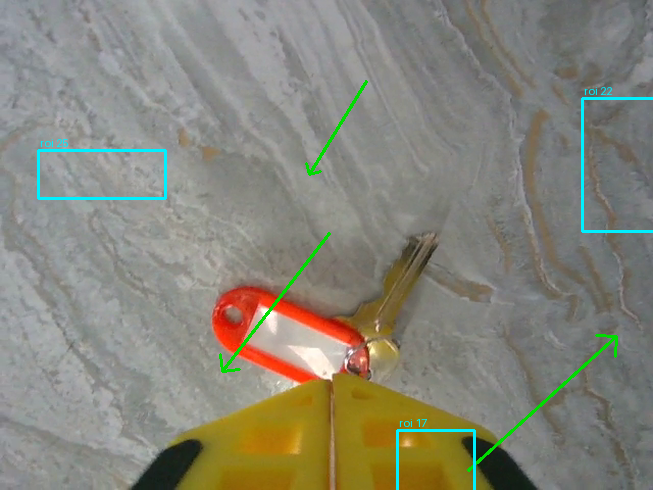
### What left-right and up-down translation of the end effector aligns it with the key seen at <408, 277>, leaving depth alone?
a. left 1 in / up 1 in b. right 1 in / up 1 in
b

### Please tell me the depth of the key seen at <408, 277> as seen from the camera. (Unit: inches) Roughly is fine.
5 in

